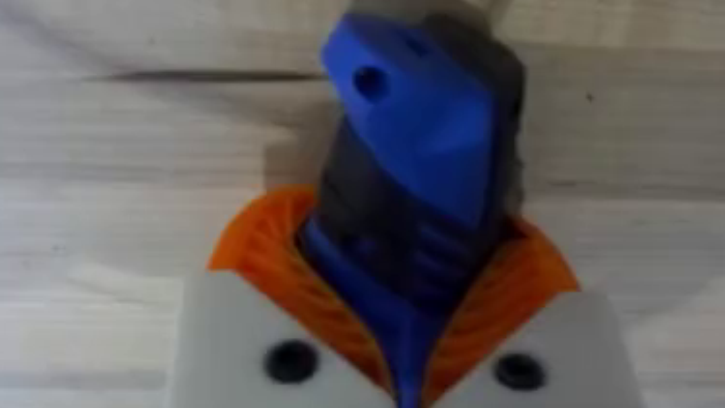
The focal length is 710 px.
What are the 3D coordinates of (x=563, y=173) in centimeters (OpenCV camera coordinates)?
(5.4, -0.8, 18.8)

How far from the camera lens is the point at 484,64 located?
0.534ft

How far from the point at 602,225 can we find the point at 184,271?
0.402ft

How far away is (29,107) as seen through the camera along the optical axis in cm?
17.9

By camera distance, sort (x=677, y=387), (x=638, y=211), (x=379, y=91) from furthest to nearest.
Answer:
(x=677, y=387)
(x=638, y=211)
(x=379, y=91)

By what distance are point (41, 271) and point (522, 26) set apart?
0.155 metres

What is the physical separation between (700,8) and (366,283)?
0.101 metres

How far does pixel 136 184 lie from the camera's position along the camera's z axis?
19.4 cm

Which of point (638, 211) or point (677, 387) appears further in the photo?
point (677, 387)

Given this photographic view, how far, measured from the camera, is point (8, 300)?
0.731 feet

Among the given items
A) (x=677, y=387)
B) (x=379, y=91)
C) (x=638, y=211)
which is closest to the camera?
(x=379, y=91)

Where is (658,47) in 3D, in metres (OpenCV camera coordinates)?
(0.071, -0.037, 0.164)

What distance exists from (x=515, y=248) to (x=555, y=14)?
0.182 ft

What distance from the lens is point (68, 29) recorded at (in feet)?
0.544

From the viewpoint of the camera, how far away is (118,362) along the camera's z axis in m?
0.241

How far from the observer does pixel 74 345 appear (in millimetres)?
235

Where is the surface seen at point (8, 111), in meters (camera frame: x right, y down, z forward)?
(-0.088, -0.023, 0.180)

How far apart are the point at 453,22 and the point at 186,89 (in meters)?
0.067

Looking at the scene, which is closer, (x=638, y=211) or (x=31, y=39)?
(x=31, y=39)

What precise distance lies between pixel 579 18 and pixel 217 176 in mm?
101

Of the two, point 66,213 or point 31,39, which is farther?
point 66,213

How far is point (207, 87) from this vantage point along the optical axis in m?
0.175

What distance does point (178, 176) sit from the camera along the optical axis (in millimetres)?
192
